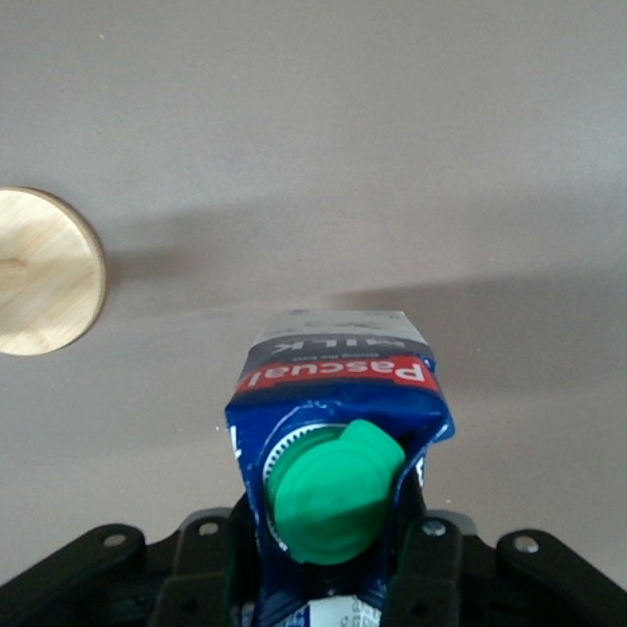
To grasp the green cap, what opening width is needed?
2.9 cm
